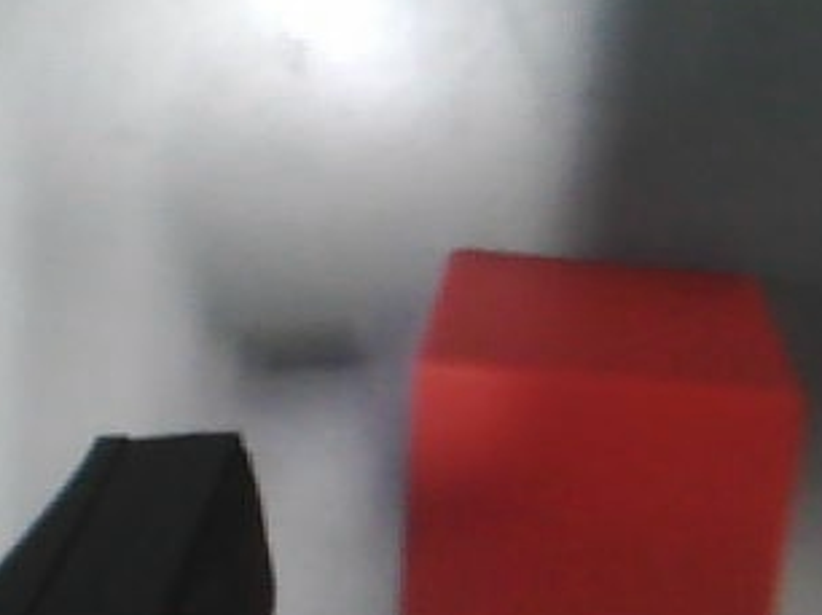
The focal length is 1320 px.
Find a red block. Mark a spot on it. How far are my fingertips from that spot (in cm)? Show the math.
Where the fingertips would meet: pixel (585, 508), depth: about 12.0 cm
Red block: pixel (611, 412), depth: about 12.0 cm
Ahead = object depth - fingertip depth = 12.0 - 12.0 = 0.0 cm
Right of the fingertips: about 0.2 cm
Down from the fingertips: about -0.9 cm
Distance = sqrt(ahead^2 + right^2 + down^2) = sqrt(0.0^2 + 0.2^2 + (-0.9)^2) = 0.9 cm
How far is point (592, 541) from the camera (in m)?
0.122
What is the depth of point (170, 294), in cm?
15.6
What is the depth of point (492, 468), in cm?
12.2
